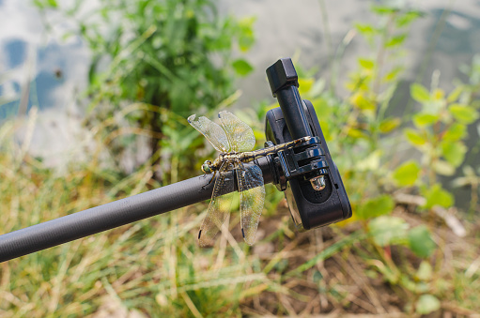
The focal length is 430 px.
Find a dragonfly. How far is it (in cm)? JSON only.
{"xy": [225, 169], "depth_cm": 22.1}
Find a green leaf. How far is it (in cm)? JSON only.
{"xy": [388, 230], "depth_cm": 47.7}
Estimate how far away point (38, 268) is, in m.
0.509
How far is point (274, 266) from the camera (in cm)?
53.8
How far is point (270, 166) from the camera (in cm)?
19.7
